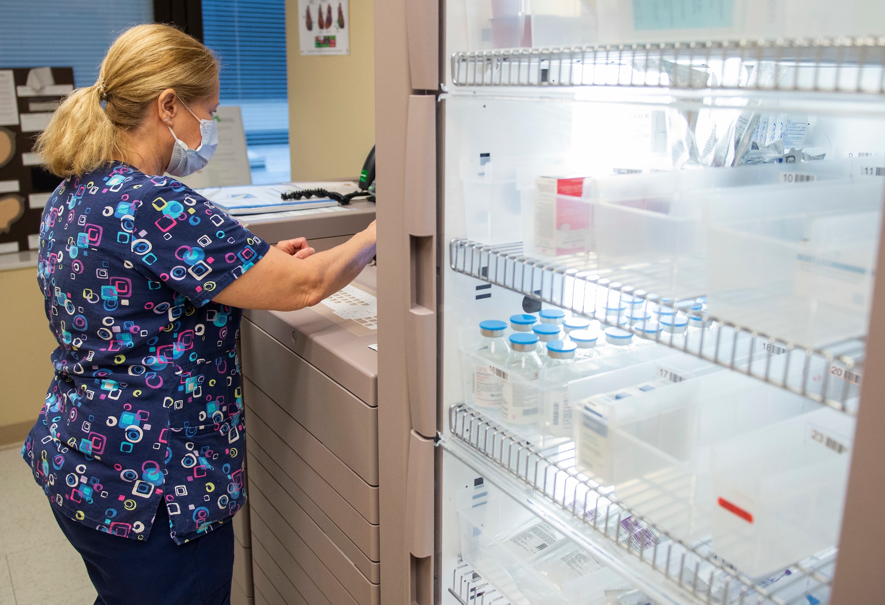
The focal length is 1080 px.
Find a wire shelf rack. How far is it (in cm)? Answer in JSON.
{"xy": [707, 340], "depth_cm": 102.0}
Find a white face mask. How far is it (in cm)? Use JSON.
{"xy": [196, 155], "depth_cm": 147.1}
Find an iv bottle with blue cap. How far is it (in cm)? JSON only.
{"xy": [558, 391], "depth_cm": 118.9}
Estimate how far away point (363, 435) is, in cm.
139.0
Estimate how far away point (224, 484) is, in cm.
143.1
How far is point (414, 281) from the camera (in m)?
1.272
